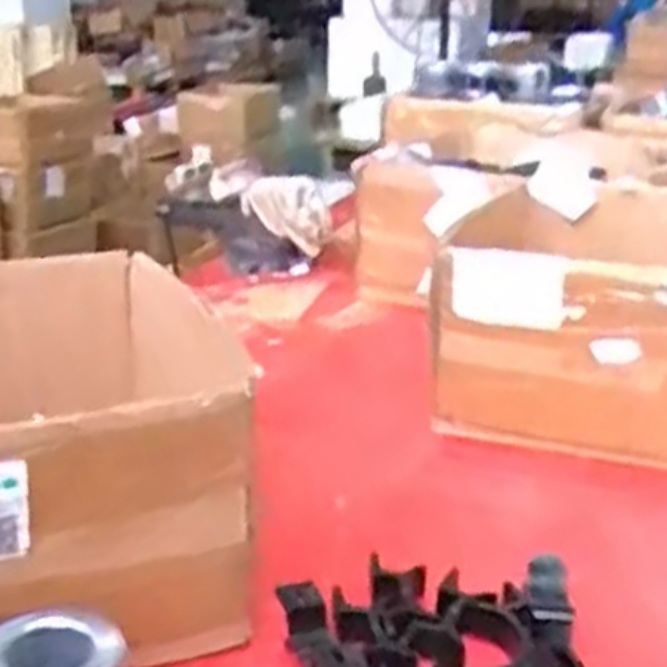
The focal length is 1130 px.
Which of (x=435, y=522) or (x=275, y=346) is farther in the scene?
(x=275, y=346)

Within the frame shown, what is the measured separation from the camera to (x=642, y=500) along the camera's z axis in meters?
0.90

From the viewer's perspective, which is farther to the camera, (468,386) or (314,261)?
(314,261)

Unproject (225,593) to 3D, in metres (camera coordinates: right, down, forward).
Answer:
(-0.067, 0.161, 0.689)

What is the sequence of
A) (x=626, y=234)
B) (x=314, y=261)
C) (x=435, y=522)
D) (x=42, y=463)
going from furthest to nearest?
1. (x=314, y=261)
2. (x=626, y=234)
3. (x=435, y=522)
4. (x=42, y=463)

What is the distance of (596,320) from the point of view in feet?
3.06

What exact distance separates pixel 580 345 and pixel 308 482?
253 millimetres

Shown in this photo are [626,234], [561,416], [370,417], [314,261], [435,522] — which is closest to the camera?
[435,522]

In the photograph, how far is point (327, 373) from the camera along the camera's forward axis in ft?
3.97

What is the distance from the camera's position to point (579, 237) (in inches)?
47.29

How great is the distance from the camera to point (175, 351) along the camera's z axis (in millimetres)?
828

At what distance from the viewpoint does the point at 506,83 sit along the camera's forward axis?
1946 millimetres

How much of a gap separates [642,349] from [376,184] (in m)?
0.56

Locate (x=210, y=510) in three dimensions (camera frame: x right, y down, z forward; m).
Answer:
(-0.073, 0.106, 0.664)

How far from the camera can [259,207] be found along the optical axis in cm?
153.9

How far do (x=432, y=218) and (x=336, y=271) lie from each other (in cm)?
25.0

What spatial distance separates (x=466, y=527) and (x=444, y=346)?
193mm

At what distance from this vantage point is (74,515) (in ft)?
2.06

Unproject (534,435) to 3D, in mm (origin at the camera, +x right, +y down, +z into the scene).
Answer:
(175, 90, 997)

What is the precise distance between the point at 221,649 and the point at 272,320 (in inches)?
27.86

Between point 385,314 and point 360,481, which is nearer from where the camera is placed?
point 360,481

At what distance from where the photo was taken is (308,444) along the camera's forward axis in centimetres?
102.6

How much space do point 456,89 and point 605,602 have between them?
4.118ft
